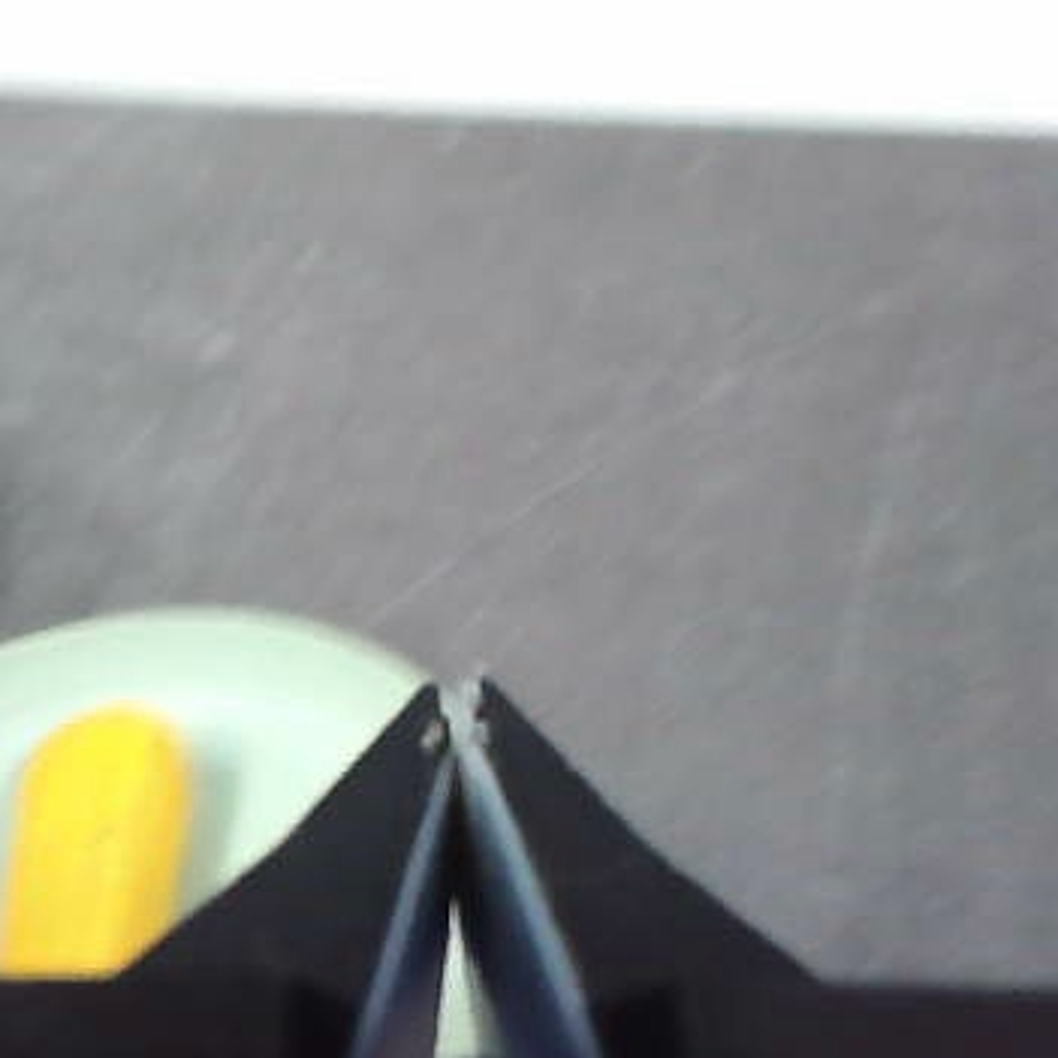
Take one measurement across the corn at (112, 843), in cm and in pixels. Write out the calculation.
Real size ≈ 4.0 cm
Edges: (11, 830), (184, 853)
Size in pixels = sqrt((184 - 11)^2 + (853 - 830)^2) = 175 px
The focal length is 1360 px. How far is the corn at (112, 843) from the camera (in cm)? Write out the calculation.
Distance = focal length * real size / size in pixels = 1360 * 4.0 / 175 = 31.1 cm
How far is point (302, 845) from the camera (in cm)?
9.5
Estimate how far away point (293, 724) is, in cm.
38.2
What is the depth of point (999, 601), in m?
0.432
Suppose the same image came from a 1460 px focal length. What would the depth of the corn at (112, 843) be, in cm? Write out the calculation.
Distance = focal length * real size / size in pixels = 1460 * 4.0 / 175 = 33.4 cm
